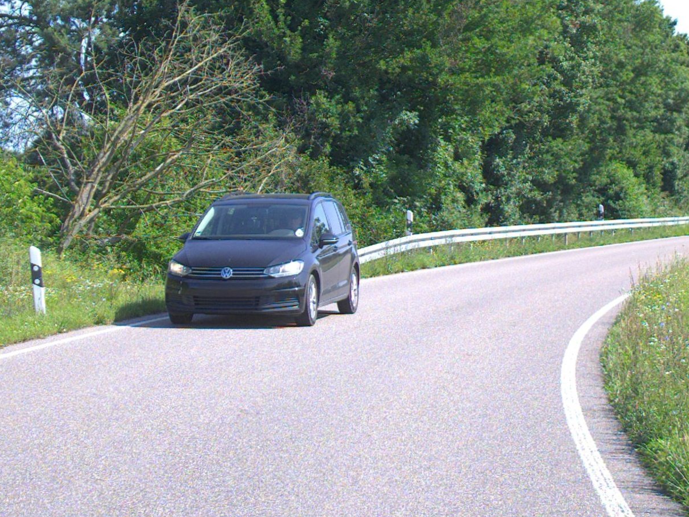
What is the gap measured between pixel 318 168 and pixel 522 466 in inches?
1372

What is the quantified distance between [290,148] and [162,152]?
5.37 metres

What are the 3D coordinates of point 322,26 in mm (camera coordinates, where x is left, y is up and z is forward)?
(572, 5829, 49575)

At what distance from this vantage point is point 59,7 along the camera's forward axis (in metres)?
47.5

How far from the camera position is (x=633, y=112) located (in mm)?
72829

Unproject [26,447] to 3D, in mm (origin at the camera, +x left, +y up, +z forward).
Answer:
(1925, -1138, 11918)

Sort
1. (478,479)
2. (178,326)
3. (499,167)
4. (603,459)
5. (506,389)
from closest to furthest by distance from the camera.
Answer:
(478,479) < (603,459) < (506,389) < (178,326) < (499,167)

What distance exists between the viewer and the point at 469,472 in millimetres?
11005

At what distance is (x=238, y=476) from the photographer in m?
10.7

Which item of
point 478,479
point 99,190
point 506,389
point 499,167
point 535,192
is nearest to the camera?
point 478,479

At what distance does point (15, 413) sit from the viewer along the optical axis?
1396 cm

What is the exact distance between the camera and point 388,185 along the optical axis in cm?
4842

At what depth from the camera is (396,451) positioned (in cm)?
1190

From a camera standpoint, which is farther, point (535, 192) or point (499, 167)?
point (535, 192)

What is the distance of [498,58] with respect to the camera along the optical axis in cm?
5015

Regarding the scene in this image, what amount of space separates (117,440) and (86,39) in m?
35.3

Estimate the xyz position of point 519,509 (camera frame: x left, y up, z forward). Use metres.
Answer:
(-0.86, -1.23, 9.71)

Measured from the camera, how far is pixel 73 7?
47.4 meters

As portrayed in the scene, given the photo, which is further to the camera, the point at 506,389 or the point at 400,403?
the point at 506,389

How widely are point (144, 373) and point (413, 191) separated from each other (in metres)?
33.9

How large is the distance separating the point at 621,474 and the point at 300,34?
37.5 meters

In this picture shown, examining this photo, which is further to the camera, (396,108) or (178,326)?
(396,108)

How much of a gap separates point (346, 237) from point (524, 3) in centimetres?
2552
